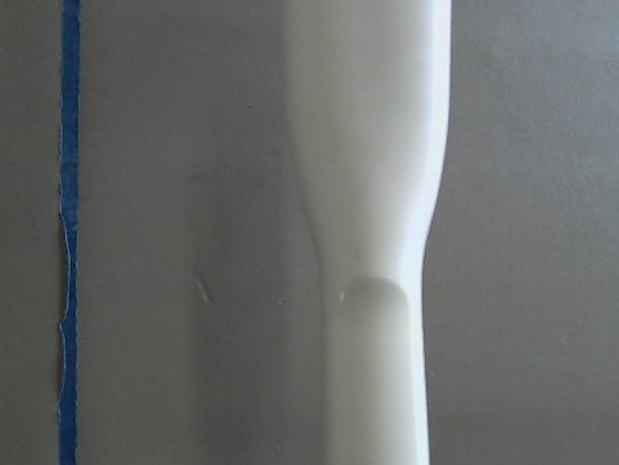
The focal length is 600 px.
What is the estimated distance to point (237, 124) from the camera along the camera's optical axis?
0.354m

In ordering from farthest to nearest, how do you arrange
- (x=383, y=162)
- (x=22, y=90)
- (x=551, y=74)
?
1. (x=551, y=74)
2. (x=22, y=90)
3. (x=383, y=162)

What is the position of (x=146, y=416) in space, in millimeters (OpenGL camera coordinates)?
(-98, -110, -365)

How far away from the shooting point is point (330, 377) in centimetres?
14.4

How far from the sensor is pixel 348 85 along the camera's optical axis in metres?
0.142

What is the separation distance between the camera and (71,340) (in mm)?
355

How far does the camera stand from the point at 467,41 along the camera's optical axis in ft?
1.203

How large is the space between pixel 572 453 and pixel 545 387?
5.2cm

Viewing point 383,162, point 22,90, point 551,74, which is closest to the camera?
point 383,162

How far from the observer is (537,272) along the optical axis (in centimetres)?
39.0

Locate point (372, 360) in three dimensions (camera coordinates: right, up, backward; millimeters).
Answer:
(14, -29, -139)

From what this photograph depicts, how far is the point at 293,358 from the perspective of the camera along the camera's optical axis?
0.374 m

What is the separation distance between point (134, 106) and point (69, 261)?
9.7 cm

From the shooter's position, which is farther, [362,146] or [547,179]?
[547,179]

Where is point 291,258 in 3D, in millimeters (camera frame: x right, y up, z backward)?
(-11, -16, -367)

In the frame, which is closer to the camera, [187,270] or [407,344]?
[407,344]

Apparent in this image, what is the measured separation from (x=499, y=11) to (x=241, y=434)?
0.306 meters

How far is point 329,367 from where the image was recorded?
0.145 meters

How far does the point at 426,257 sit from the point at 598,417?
166 mm

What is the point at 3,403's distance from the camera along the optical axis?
0.353 meters

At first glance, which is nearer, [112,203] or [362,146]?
[362,146]

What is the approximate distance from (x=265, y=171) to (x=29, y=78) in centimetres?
14.1
